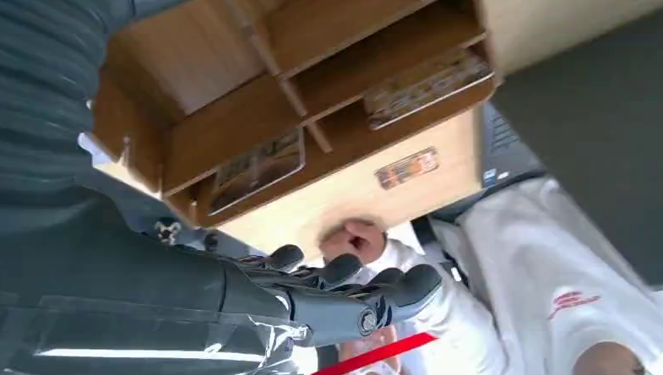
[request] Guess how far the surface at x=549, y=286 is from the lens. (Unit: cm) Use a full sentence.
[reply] The z-distance from the camera to the surface at x=549, y=286 is 85 centimetres.
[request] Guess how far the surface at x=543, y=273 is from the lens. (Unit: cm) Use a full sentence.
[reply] The z-distance from the camera to the surface at x=543, y=273 is 86 centimetres.
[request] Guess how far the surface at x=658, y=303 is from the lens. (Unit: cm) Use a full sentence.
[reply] The z-distance from the camera to the surface at x=658, y=303 is 76 centimetres.
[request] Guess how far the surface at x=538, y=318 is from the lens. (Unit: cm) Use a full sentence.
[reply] The z-distance from the camera to the surface at x=538, y=318 is 84 centimetres.
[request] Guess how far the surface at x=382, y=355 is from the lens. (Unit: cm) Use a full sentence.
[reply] The z-distance from the camera to the surface at x=382, y=355 is 153 centimetres.
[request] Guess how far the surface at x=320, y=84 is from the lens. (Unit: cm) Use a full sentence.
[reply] The z-distance from the camera to the surface at x=320, y=84 is 21 centimetres.
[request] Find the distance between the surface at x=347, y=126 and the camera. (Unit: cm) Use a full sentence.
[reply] In camera coordinates, the surface at x=347, y=126 has a depth of 22 centimetres.
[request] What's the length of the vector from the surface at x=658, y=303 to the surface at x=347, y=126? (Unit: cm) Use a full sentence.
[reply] The estimated distance from the surface at x=347, y=126 to the surface at x=658, y=303 is 92 centimetres.
